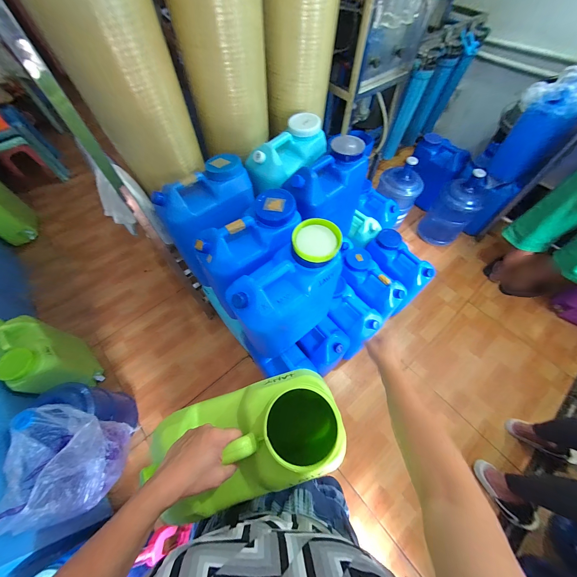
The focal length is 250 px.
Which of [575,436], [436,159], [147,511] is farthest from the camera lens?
[436,159]

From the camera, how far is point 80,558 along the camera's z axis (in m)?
0.266

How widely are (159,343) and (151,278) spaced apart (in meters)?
0.498

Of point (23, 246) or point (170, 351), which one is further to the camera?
point (23, 246)

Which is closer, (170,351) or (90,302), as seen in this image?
(170,351)

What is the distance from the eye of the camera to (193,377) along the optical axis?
53.68 inches

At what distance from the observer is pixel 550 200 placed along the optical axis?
1.207 metres

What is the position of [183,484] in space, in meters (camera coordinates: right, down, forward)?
(-0.131, 0.245, 0.311)

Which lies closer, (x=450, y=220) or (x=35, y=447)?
(x=35, y=447)

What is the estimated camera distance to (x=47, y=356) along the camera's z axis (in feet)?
3.271

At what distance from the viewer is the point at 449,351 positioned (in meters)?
1.429

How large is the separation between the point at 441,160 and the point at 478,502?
206.8cm

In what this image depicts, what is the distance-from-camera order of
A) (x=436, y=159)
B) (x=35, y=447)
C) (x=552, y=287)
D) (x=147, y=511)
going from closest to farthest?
1. (x=147, y=511)
2. (x=35, y=447)
3. (x=552, y=287)
4. (x=436, y=159)

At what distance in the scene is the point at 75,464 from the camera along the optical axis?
0.747 m

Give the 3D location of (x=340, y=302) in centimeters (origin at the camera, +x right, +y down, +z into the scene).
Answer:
(23.3, 6.2, 111.7)

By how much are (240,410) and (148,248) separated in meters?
1.673

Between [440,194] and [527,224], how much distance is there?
0.505 metres

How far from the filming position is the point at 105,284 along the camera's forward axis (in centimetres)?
170.6

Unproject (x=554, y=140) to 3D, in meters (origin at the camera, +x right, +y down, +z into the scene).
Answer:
(1.372, -0.764, 1.281)

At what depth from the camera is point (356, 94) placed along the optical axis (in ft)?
3.461

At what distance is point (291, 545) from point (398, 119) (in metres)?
2.066

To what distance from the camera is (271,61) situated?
2.935ft

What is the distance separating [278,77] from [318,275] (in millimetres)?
814
